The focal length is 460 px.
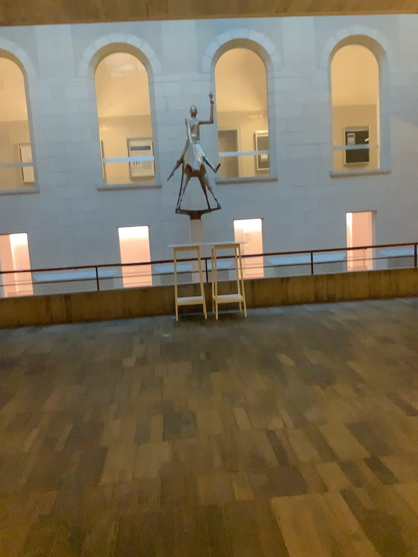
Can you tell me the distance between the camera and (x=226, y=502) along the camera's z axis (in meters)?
2.55

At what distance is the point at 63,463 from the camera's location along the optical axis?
3064 mm

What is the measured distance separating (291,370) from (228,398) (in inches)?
35.3

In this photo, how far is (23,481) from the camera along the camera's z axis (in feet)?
9.47

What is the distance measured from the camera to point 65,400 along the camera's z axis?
416 cm

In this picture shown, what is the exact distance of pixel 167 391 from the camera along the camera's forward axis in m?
4.22

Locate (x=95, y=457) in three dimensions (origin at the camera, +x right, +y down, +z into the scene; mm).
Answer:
(-759, 1248, 3127)

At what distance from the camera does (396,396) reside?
382 cm

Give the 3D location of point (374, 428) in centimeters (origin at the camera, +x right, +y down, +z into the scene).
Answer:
(119, 111, 330)

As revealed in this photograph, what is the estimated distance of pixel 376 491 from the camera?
101 inches

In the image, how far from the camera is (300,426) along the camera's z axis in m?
3.39

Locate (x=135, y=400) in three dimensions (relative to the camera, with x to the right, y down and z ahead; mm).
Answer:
(-643, 1126, 4070)

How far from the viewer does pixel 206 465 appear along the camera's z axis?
293 centimetres

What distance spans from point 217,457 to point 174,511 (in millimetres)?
597

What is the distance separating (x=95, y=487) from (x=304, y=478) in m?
1.24
